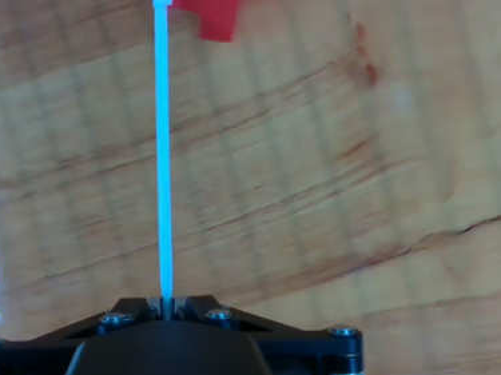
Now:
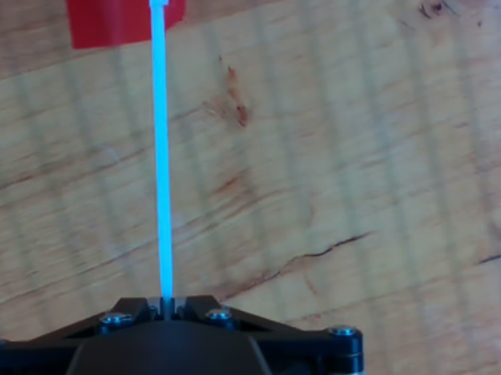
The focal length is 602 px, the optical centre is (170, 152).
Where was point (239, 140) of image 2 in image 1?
[368, 102]
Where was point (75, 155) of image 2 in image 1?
[201, 115]
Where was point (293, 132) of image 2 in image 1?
[429, 93]
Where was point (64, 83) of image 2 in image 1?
[192, 46]
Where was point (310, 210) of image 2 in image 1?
[450, 180]
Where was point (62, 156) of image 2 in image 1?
[189, 116]
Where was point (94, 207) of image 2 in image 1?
[217, 166]
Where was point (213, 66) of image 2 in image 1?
[339, 24]
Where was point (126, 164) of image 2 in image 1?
[248, 125]
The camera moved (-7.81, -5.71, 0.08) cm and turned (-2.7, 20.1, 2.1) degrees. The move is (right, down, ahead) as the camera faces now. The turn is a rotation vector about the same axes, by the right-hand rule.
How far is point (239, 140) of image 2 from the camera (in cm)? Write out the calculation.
Match in image 1: (368, 102)
Lens distortion: small
Corrected for the turn = (368, 102) rotated by (2.7, -20.1, -2.1) degrees = (148, 73)
Parallax in x = 148 - 239 = -91 px
Pixels from centre = 148 - 170 = -22 px
Depth = (focal length * move right - pixels from centre * move ahead) / parallax = (602 * (-7.81) - (-22) * 0.08) / (-91) = (-4701.62 - (-1.76)) / (-91) = -4699.86 / (-91) = 51.6 cm
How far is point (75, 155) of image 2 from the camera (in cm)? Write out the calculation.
Match in image 1: (201, 115)
Lens distortion: small
Corrected for the turn = (201, 115) rotated by (2.7, -20.1, -2.1) degrees = (-18, 87)
Parallax in x = -18 - 75 = -93 px
Pixels from centre = -18 - 170 = -188 px
Depth = (focal length * move right - pixels from centre * move ahead) / parallax = (602 * (-7.81) - (-188) * 0.08) / (-93) = (-4701.62 - (-15.04)) / (-93) = -4686.58 / (-93) = 50.4 cm
